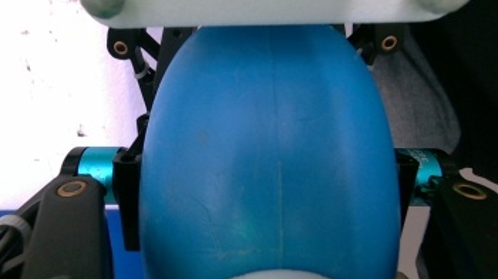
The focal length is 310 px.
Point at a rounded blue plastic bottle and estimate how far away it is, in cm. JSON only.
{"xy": [271, 194], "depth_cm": 6.1}
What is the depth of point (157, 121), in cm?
7.2
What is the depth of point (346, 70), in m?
0.070
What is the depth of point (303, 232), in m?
0.060
